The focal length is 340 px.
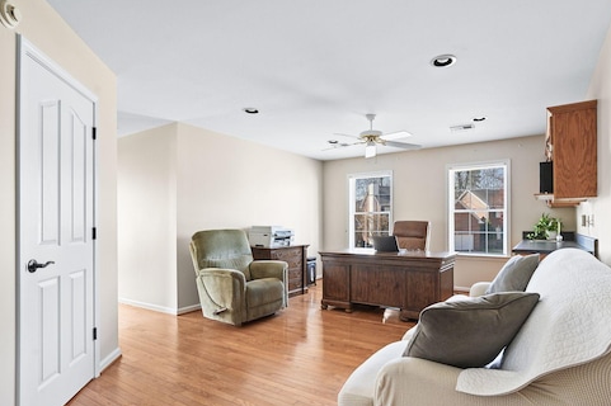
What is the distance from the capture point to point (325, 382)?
247 centimetres

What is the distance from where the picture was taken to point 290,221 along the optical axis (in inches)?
257

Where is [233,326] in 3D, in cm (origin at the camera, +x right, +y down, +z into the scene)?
(-82, 144, 396)

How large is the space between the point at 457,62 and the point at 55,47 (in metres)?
2.90

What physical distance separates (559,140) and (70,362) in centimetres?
398

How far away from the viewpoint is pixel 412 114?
4.23 metres

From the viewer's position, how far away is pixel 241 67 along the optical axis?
313 centimetres

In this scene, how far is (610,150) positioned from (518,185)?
3.39m

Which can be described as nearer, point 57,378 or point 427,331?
point 427,331

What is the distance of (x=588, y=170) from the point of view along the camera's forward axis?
250cm

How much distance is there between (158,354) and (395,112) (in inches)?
143

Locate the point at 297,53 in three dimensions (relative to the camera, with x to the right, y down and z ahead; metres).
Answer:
(-0.04, -1.18, 2.84)

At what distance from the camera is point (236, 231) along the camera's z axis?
4.93m

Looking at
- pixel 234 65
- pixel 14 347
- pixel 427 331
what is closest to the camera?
pixel 427 331

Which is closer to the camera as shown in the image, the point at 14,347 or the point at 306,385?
the point at 14,347

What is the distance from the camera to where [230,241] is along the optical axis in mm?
4763

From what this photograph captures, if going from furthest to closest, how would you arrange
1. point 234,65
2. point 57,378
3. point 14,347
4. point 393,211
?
1. point 393,211
2. point 234,65
3. point 57,378
4. point 14,347

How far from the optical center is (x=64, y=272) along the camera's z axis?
2.40 meters

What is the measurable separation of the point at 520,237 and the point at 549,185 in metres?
2.49

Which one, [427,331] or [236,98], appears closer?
[427,331]

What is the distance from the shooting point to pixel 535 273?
6.16ft

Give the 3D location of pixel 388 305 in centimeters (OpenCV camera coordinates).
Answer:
(103, 126, 407)

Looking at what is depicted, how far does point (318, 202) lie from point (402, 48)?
15.8 feet
